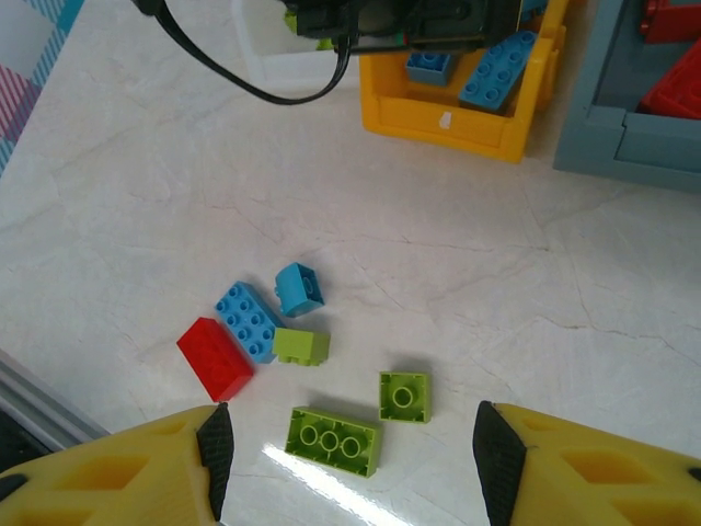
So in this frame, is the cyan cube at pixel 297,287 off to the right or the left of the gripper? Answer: Left
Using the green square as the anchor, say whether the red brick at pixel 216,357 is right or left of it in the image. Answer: Left
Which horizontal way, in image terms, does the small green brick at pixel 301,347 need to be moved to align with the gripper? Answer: Right
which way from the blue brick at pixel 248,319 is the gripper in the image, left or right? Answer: Right
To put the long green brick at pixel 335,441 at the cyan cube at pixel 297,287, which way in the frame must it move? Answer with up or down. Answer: Up
